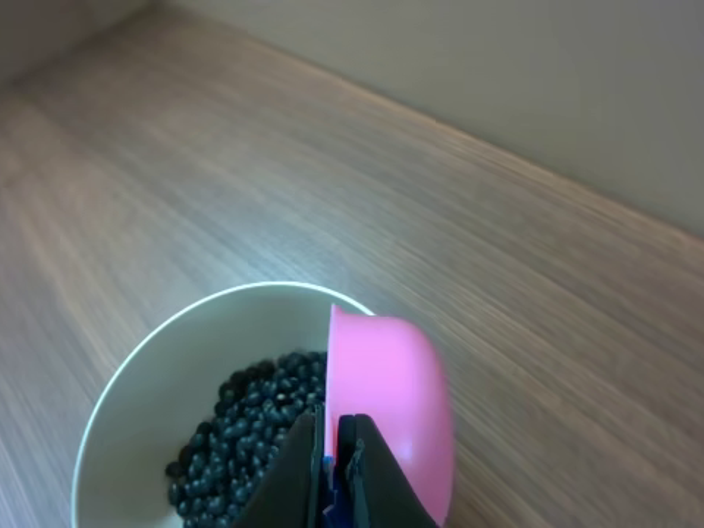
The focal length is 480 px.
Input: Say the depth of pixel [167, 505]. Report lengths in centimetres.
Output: That's 25.1 cm.
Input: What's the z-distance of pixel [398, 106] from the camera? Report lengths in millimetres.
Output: Looks like 499 mm.
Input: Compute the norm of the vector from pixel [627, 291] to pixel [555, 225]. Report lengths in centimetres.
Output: Looks like 7.2 cm.
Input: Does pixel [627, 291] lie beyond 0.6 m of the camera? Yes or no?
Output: no
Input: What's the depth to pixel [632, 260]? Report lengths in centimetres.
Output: 34.7 cm, roughly.
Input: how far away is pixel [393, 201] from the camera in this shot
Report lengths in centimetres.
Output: About 42.0 cm from the camera.
